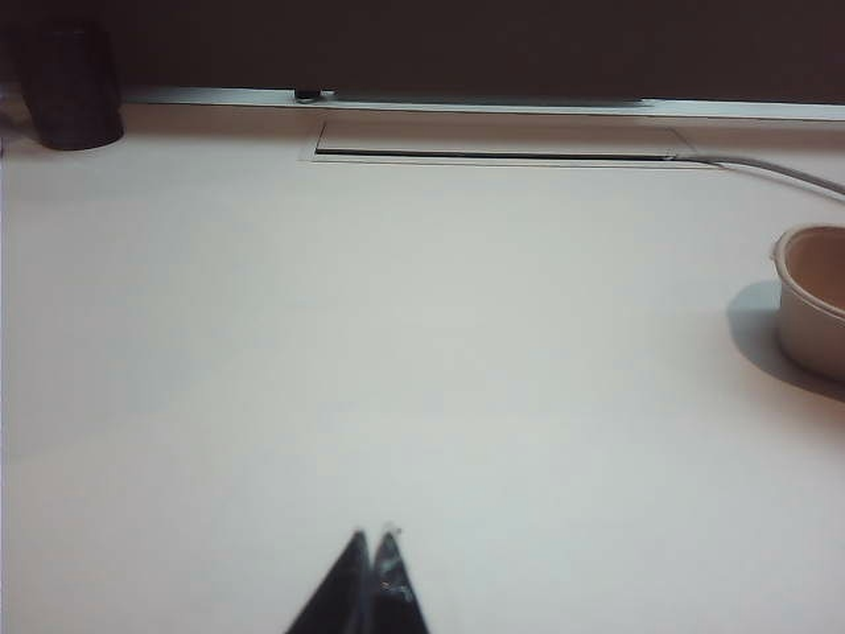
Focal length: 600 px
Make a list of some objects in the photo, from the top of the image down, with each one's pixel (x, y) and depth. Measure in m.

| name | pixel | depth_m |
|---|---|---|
| black cup | [65, 69] | 0.529 |
| gray cable | [824, 184] | 0.540 |
| beige bowl | [810, 259] | 0.360 |

